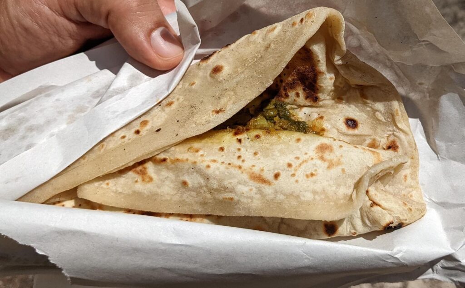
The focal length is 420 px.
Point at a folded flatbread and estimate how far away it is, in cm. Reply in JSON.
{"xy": [265, 141], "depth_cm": 21.2}
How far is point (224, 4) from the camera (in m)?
0.23
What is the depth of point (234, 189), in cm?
20.5
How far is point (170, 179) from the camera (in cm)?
21.3
